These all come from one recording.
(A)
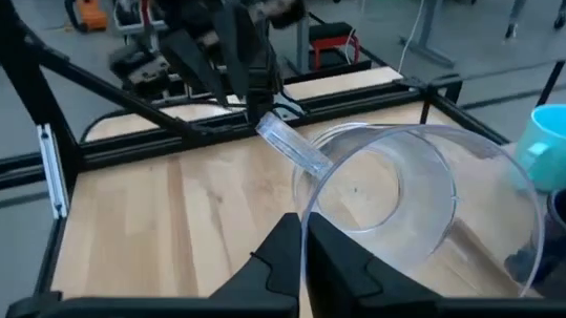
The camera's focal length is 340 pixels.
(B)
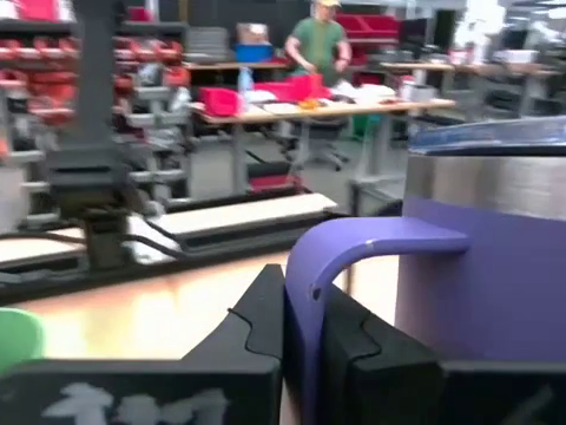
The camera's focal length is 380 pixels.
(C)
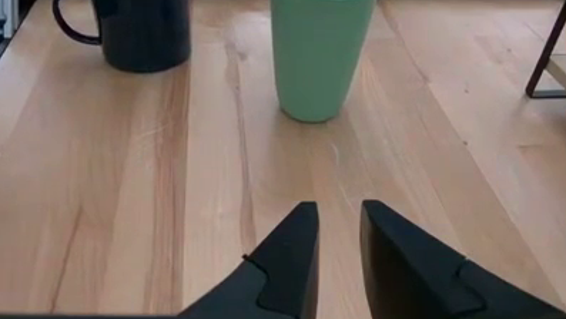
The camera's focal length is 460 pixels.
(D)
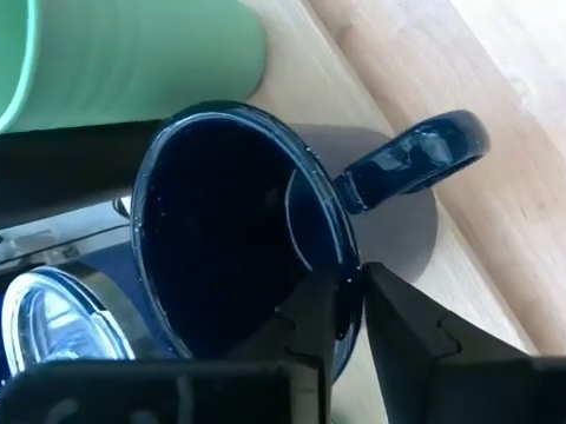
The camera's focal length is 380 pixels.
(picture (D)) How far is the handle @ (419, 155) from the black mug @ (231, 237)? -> 0.09 m
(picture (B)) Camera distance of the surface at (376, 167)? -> 3.02 m
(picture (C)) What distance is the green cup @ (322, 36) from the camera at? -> 0.33 m
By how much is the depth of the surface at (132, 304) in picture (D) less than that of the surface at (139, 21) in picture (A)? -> 1.76 m
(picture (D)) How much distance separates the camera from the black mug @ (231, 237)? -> 0.16 m
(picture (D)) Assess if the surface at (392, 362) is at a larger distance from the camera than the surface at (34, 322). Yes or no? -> No
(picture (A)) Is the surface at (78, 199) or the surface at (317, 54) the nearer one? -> The surface at (78, 199)
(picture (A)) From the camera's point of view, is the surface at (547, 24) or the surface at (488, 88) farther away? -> The surface at (547, 24)
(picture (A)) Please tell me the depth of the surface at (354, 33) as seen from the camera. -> 2.63 m
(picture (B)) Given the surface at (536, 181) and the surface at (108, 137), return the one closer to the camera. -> The surface at (536, 181)
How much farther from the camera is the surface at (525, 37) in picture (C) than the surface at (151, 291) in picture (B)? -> 0.12 m
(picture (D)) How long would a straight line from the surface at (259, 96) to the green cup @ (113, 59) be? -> 0.09 m
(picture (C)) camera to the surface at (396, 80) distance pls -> 0.46 m
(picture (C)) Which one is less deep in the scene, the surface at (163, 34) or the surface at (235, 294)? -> The surface at (235, 294)
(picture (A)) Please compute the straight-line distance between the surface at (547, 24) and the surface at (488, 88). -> 1.71 m
